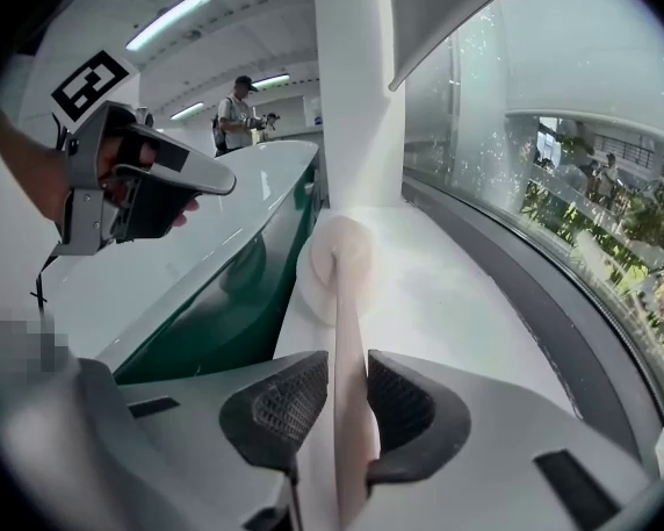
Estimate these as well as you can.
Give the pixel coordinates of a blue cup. I can't see the blue cup here.
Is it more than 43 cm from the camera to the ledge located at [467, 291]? Nope.
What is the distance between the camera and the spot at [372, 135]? ~37.3 cm.
